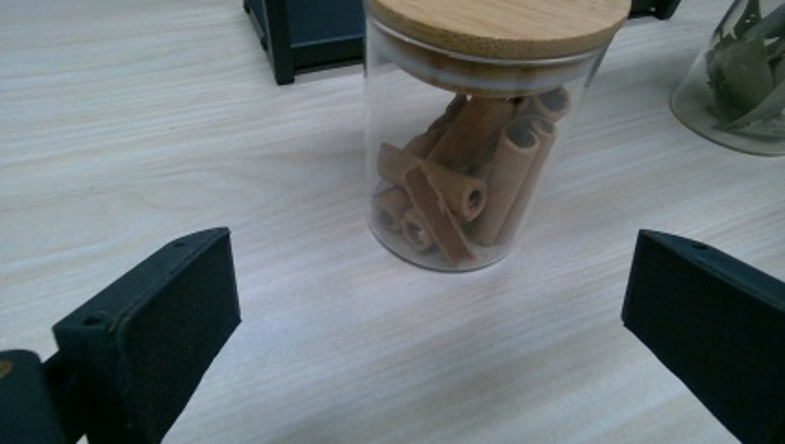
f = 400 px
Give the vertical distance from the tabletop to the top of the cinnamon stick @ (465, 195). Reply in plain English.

The top of the cinnamon stick @ (465, 195) is 1.9 inches above the tabletop.

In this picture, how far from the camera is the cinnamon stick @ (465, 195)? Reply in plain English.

The depth at the cinnamon stick @ (465, 195) is 4.8 inches.

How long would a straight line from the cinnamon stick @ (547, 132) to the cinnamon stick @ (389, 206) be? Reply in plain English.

The cinnamon stick @ (547, 132) and the cinnamon stick @ (389, 206) are 2.2 inches apart.

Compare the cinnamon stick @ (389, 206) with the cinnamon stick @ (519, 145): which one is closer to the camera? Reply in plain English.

Of the cinnamon stick @ (389, 206) and the cinnamon stick @ (519, 145), the one in front from the camera's view is the cinnamon stick @ (519, 145).

